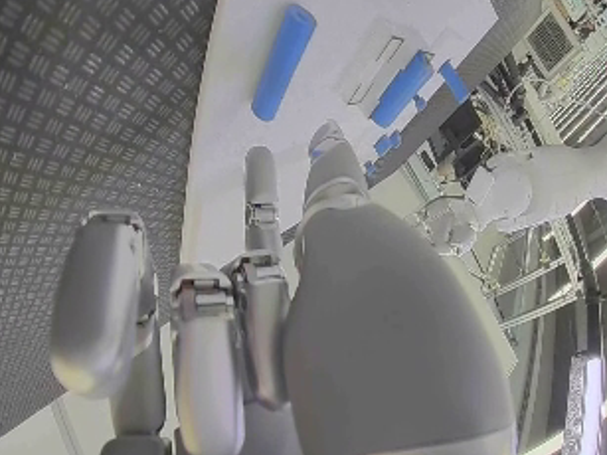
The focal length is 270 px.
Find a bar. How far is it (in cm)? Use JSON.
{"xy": [283, 62], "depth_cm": 11.0}
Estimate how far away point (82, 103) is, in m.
0.075
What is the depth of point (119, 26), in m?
0.066
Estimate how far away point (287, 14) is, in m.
0.098
